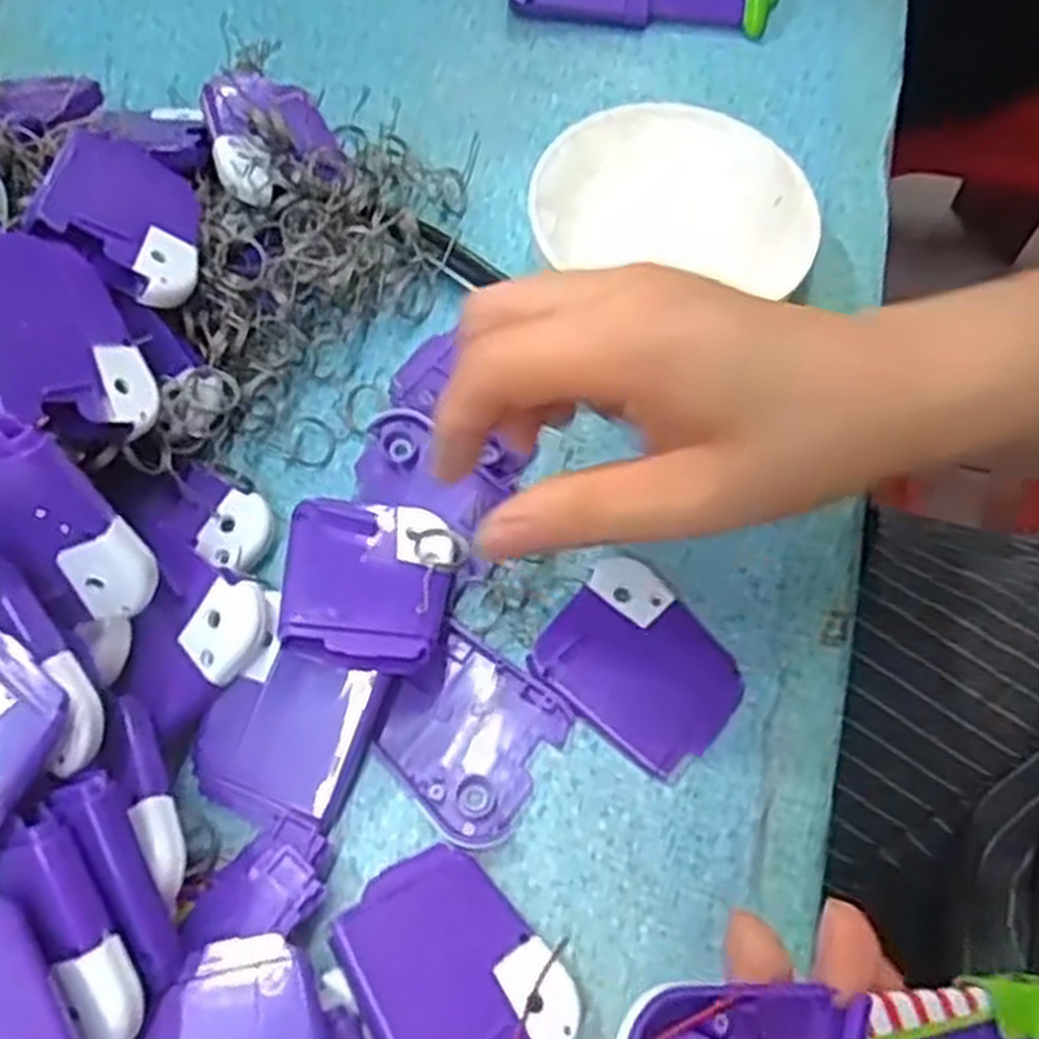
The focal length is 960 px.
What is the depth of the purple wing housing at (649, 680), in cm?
30.9
